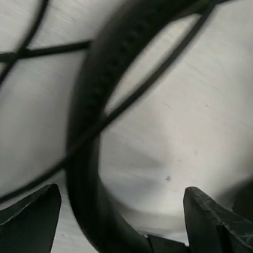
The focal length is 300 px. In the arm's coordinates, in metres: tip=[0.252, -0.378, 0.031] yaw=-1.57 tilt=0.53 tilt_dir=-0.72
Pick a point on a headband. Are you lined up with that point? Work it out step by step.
Headband: at (93, 201)
Going straight down, the gripper lands at: (113, 181)
Gap right in the picture ≈ -0.016 m
Gap up in the picture ≈ 0.004 m
Picture right, in the arm's axes = (cos(yaw), sin(yaw)) = (cos(-1.57), sin(-1.57)) = (0.001, -1.000)
Picture up, in the arm's axes = (-sin(yaw), cos(yaw)) = (1.000, 0.001)
Move = gap right × picture right + gap up × picture up = -0.016 × (0.001, -1.000) + 0.004 × (1.000, 0.001) = (0.004, 0.016) m
Target = tip + move = (0.252, -0.378) + (0.004, 0.016) = (0.256, -0.362) m
Distance to move = √(0.004² + 0.016²) = 0.016 m
Lined up (within 0.02 m)? 0.016 < 0.02, so yes
